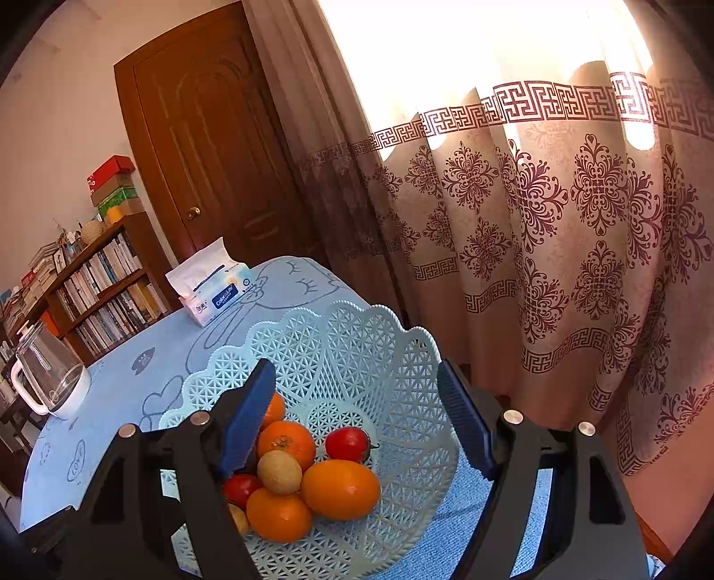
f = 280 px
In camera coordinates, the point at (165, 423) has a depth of 0.160 m.
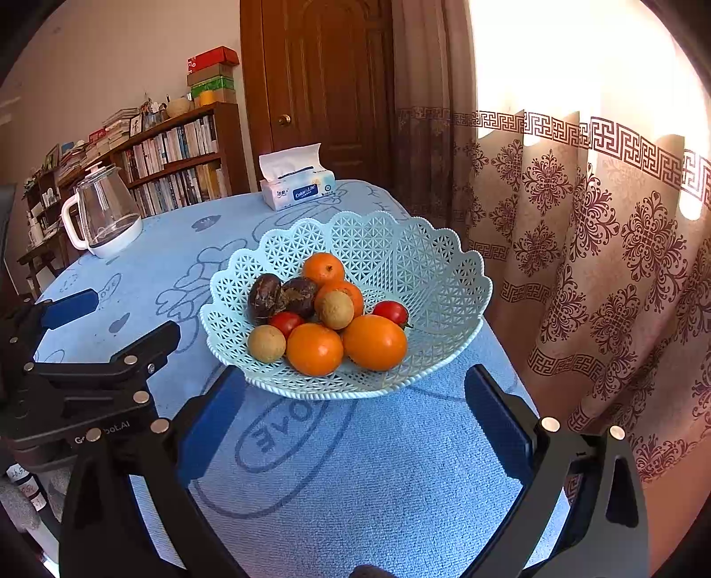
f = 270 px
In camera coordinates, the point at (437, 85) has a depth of 0.763 m.
